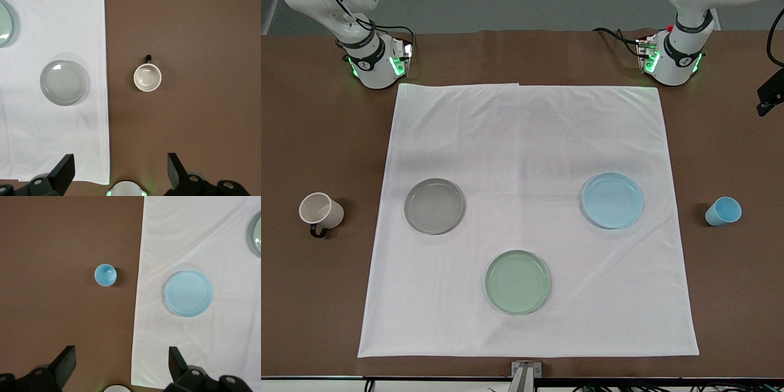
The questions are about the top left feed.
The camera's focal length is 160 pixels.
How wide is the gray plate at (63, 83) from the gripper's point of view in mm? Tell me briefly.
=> About 187 mm across.
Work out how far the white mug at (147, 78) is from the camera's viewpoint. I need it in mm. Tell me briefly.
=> 622 mm.
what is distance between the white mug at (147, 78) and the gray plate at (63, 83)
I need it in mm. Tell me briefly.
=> They're about 343 mm apart.
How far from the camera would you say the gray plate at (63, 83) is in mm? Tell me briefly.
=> It's about 642 mm away.
